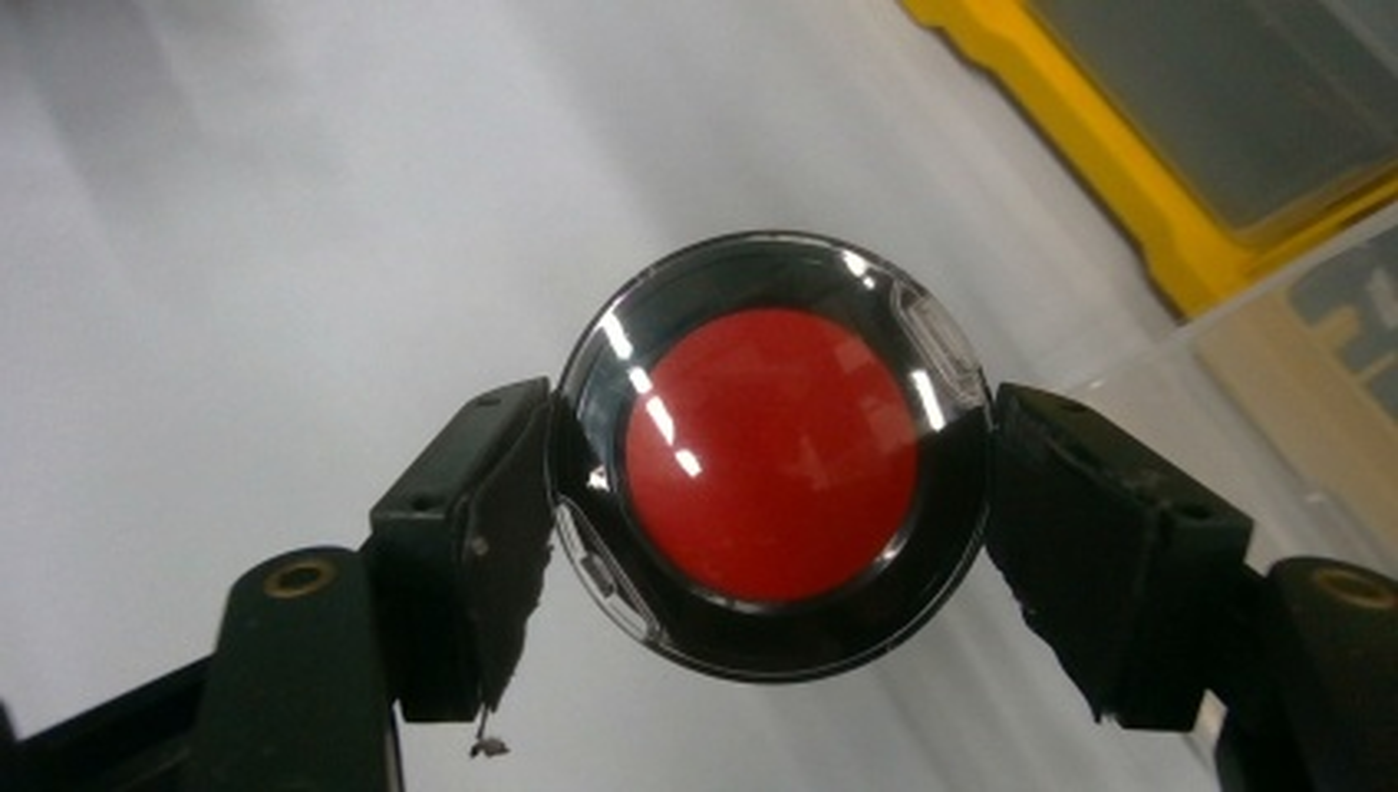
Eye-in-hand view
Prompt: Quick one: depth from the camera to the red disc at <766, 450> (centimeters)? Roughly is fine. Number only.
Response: 8

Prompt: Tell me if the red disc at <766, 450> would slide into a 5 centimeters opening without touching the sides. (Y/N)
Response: Y.

